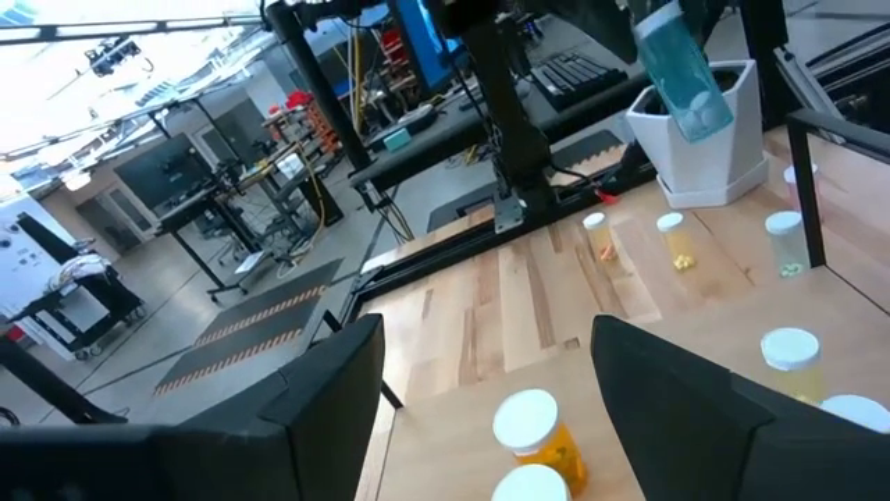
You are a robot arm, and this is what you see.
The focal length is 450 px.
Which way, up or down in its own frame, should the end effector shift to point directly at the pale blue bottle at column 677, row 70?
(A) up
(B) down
A

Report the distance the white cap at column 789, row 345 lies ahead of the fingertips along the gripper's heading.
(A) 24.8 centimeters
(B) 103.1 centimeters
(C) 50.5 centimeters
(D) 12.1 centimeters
D

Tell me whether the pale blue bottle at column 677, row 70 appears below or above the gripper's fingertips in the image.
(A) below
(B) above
B

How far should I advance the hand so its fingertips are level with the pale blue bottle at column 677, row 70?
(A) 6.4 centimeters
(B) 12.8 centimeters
B

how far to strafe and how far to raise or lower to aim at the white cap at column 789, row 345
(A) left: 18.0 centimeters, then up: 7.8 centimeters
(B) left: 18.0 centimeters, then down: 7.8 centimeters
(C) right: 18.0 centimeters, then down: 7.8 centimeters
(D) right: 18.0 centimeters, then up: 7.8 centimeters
C

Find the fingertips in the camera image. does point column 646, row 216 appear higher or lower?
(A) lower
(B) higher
B

